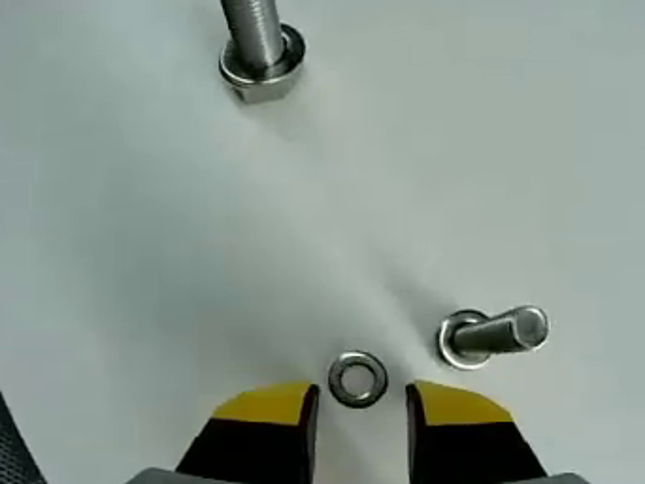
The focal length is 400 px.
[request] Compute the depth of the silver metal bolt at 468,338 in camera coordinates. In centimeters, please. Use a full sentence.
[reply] The silver metal bolt at 468,338 is at a depth of 10 centimeters.
